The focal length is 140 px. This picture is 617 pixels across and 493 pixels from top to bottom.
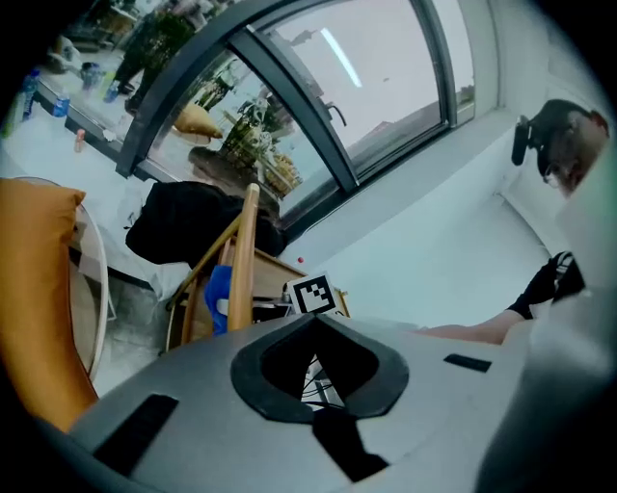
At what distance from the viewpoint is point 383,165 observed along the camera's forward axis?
0.684 meters

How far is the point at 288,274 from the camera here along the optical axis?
1.577 feet

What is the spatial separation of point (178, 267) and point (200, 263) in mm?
134

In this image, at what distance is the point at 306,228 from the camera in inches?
34.04

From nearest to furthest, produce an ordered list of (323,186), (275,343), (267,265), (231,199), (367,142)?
(275,343) < (267,265) < (231,199) < (367,142) < (323,186)

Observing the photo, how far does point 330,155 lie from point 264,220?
432 mm

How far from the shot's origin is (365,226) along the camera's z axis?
67.1cm

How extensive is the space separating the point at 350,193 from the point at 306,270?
0.493 metres

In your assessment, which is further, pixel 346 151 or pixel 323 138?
pixel 346 151

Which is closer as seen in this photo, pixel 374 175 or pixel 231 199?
pixel 231 199

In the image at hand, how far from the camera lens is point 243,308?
0.140 m

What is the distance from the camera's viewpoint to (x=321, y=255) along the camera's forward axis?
74.8 cm

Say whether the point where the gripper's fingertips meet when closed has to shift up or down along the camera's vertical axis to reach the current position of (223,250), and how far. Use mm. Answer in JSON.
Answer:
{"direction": "up", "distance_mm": 38}

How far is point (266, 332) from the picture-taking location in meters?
0.075

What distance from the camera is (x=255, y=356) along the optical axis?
53 millimetres

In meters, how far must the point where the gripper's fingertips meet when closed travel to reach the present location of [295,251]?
0.752

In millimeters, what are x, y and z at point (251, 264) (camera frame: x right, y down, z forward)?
(-79, 27, 184)

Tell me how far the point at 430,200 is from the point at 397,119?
1.470ft

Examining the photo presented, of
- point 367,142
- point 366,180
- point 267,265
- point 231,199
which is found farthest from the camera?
point 366,180

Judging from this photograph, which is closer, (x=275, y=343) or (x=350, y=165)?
(x=275, y=343)

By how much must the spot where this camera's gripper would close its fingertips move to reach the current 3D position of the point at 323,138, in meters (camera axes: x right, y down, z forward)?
(0.046, -0.499, 0.419)

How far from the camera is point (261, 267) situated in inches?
15.50

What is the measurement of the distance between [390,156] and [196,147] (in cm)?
110.8

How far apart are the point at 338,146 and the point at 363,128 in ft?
0.568

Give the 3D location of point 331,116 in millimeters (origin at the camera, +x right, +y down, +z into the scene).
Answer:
(85, -531, 482)

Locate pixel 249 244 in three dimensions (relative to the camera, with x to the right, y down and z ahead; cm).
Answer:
(-8.7, 0.0, 19.9)

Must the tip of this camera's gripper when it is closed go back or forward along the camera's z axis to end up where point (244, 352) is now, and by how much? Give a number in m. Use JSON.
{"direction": "back", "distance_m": 0.055}
